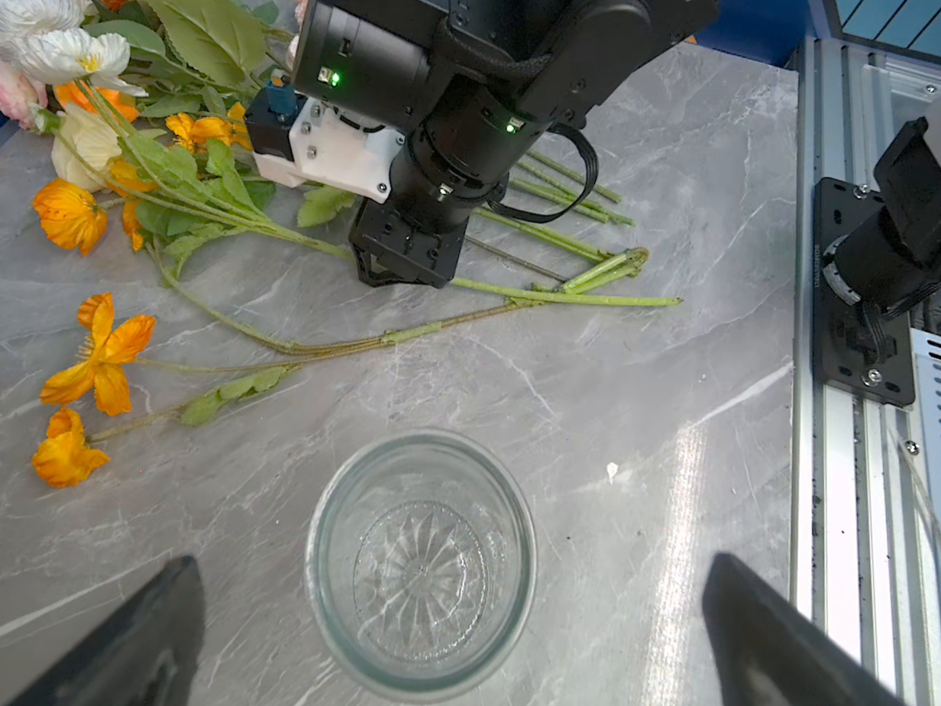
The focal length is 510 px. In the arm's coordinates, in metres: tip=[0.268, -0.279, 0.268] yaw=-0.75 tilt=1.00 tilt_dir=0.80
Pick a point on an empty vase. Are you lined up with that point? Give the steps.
Empty vase: at (345, 477)
Spot straight below the gripper: (440, 609)
Gap right in the image: about -0.031 m
Gap up in the image: about 0.032 m
Image right, in the arm's axes = (cos(yaw), sin(yaw)) = (cos(-0.75), sin(-0.75)) = (0.732, -0.682)
Image up, in the arm's axes = (-sin(yaw), cos(yaw)) = (0.682, 0.732)
Move = gap right * image right + gap up * image up = -0.031 * (0.732, -0.682) + 0.032 * (0.682, 0.732) = (-0.001, 0.045) m
Goal = tip + move = (0.268, -0.279) + (-0.001, 0.045) = (0.267, -0.234) m
Length of the move = sqrt((-0.001)^2 + 0.045^2) = 0.045 m
Lined up (within 0.02 m)? 0.045 >= 0.02, so no
